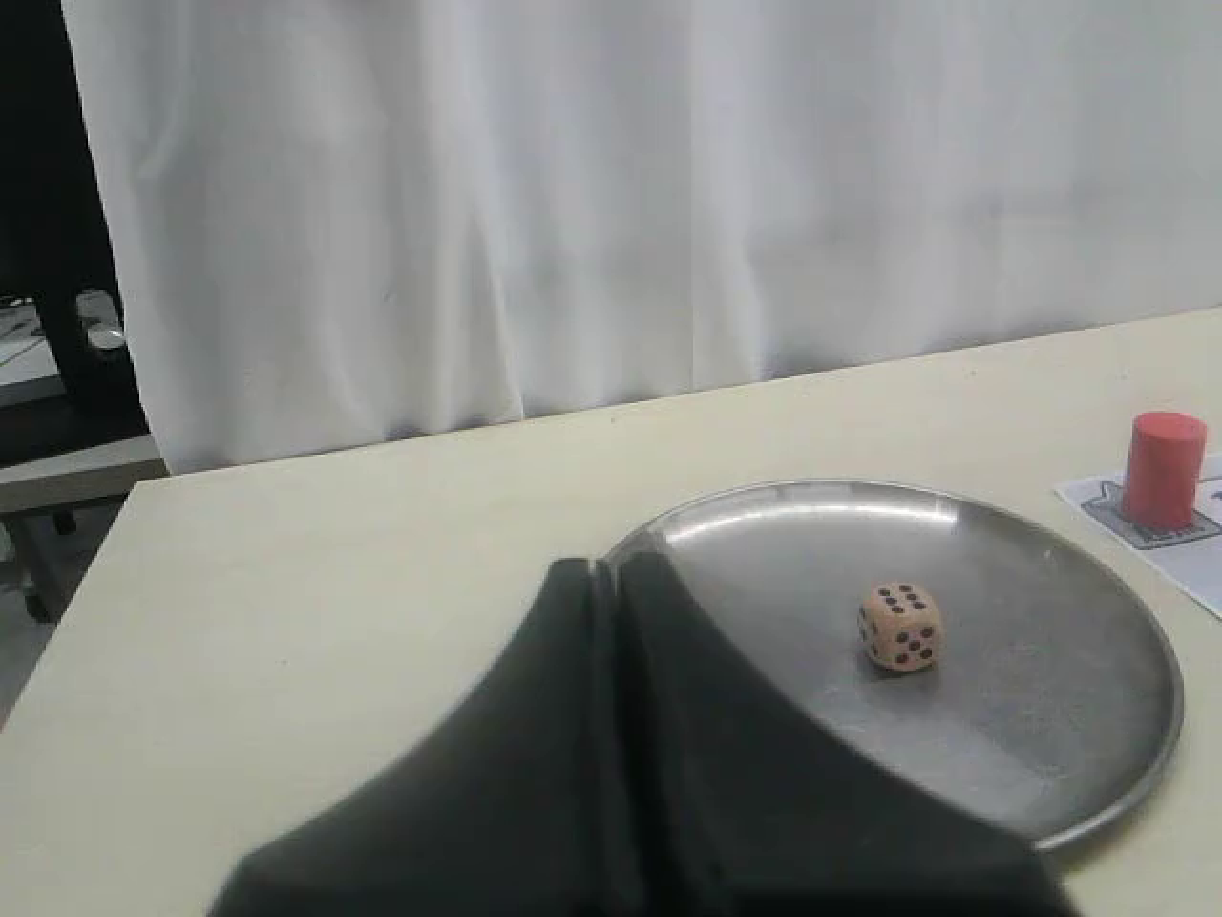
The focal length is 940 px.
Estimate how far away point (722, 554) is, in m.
0.500
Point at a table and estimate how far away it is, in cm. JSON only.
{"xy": [346, 574], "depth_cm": 53.2}
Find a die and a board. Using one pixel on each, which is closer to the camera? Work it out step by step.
Die: at (898, 629), depth ≈ 40.0 cm
Board: at (1192, 558), depth ≈ 48.0 cm
Compare the depths: 40.0 < 48.0
Closer: die
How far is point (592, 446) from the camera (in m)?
0.653
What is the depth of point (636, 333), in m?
0.696
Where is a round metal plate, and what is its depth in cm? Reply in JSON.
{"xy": [1070, 717], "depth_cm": 37.8}
